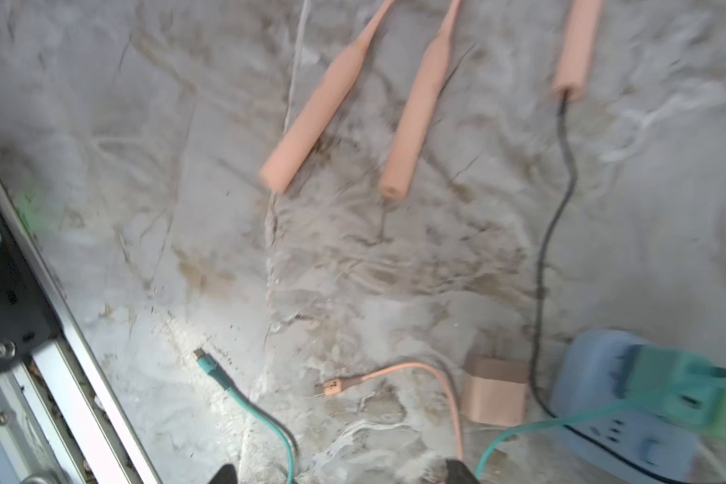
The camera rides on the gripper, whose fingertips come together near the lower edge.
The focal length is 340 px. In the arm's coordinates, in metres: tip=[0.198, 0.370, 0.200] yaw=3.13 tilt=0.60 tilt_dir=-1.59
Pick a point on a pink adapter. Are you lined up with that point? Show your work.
Pink adapter: pixel (493, 393)
Going straight down, the gripper lands at: (345, 387)
Gap right in the image ≈ 0.111 m
Gap up in the image ≈ -0.002 m
Image right, in the arm's axes = (cos(yaw), sin(yaw)) = (cos(3.13), sin(3.13)) = (-1.000, 0.012)
Image up, in the arm's axes = (-sin(yaw), cos(yaw)) = (-0.012, -1.000)
Move = gap right × image right + gap up × image up = 0.111 × (-1.000, 0.012) + (-0.002) × (-0.012, -1.000) = (-0.111, 0.003) m
Goal = tip + move = (0.198, 0.370) + (-0.111, 0.003) = (0.087, 0.373) m
Length of the move = √((-0.111)² + 0.003²) = 0.111 m
Lined up (within 0.02 m)? 0.111 ≥ 0.02, so no
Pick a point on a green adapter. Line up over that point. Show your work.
Green adapter: pixel (675, 385)
Going straight down, the gripper lands at: (345, 387)
Gap right in the image ≈ 0.207 m
Gap up in the image ≈ 0.010 m
Image right, in the arm's axes = (cos(yaw), sin(yaw)) = (cos(3.13), sin(3.13)) = (-1.000, 0.012)
Image up, in the arm's axes = (-sin(yaw), cos(yaw)) = (-0.012, -1.000)
Move = gap right × image right + gap up × image up = 0.207 × (-1.000, 0.012) + 0.010 × (-0.012, -1.000) = (-0.207, -0.008) m
Goal = tip + move = (0.198, 0.370) + (-0.207, -0.008) = (-0.009, 0.362) m
Length of the move = √((-0.207)² + (-0.008)²) = 0.207 m
Lined up already (within 0.02 m)? 0.207 ≥ 0.02, so no
